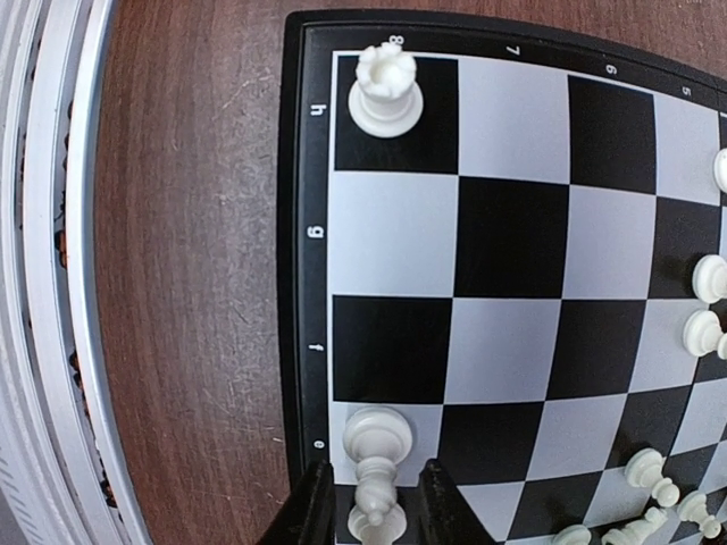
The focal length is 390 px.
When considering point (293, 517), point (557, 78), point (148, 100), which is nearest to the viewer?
point (293, 517)

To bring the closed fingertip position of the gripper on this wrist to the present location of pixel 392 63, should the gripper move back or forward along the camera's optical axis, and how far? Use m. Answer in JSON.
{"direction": "back", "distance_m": 0.027}

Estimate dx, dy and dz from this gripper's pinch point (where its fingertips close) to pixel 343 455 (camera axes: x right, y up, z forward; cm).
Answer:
(-0.9, -0.2, 1.6)

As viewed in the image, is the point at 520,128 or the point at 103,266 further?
the point at 103,266

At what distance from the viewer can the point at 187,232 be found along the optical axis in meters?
0.116

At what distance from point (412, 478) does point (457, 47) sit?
12.6cm

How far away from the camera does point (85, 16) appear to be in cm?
10.4

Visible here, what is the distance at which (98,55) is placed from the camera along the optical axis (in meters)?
0.106

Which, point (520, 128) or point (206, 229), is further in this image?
point (206, 229)

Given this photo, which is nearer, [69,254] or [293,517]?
[293,517]

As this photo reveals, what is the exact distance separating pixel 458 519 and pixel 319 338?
2.29 inches

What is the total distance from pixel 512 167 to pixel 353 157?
4.1cm

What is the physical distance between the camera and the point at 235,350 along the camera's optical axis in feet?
0.399

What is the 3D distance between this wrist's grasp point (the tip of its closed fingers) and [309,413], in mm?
27

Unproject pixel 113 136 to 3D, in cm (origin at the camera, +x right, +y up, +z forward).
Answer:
(-9.1, 4.7, 11.1)

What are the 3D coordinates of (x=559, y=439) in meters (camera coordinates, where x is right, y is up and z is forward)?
(0.061, -0.055, 0.105)

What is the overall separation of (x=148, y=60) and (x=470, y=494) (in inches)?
7.27

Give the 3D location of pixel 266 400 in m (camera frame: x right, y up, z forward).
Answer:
(-0.035, -0.045, 0.124)

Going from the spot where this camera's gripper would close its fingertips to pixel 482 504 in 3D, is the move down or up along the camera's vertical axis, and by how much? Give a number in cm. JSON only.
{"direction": "down", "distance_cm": 2.5}

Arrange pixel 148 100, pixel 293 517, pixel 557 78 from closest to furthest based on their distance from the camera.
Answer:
pixel 293 517, pixel 557 78, pixel 148 100

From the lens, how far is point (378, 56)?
6.5cm

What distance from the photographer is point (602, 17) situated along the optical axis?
97mm

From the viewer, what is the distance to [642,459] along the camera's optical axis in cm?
10.1

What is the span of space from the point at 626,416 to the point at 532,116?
0.329ft

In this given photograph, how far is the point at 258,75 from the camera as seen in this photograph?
107 millimetres

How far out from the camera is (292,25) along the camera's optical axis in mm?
89

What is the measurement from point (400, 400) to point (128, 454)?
0.126 m
